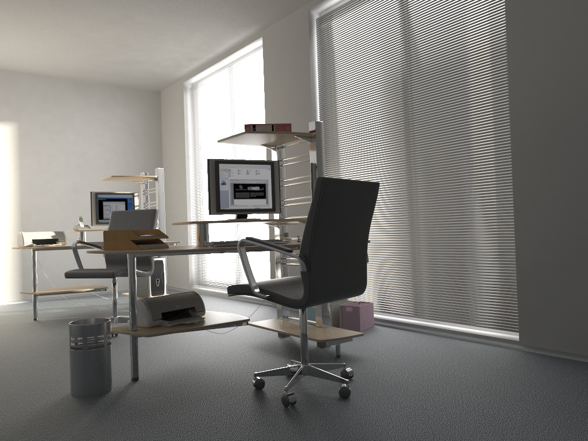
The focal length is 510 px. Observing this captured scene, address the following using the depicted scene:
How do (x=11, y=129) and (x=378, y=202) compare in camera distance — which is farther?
(x=11, y=129)

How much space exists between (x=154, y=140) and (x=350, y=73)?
4.09 m

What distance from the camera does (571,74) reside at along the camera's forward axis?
2.98 meters

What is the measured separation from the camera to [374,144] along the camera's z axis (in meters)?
4.34

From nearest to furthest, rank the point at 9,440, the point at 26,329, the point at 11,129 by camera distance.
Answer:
the point at 9,440 → the point at 26,329 → the point at 11,129

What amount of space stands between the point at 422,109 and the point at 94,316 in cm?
376

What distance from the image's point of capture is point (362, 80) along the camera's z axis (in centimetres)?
444

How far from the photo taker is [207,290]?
675 centimetres

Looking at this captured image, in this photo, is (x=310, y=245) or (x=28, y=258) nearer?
(x=310, y=245)

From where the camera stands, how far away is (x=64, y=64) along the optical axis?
641 centimetres

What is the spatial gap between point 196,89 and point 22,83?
2220mm

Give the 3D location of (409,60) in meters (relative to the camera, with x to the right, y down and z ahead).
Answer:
(0.91, -1.27, 4.03)

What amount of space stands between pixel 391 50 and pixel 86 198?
4808 mm

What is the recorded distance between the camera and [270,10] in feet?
16.5

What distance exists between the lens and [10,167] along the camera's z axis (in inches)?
256

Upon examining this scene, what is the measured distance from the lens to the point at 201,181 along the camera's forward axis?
7133 millimetres

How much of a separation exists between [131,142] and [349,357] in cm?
545

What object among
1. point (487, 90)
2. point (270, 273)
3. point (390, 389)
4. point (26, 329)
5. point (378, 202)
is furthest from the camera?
point (270, 273)

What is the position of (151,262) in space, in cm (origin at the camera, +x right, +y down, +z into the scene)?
(-125, 37, 449)

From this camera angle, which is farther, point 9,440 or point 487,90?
point 487,90

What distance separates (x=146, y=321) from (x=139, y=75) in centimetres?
495

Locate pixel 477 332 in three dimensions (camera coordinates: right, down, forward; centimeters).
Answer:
(129, 78, 357)

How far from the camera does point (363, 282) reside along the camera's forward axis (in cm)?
263
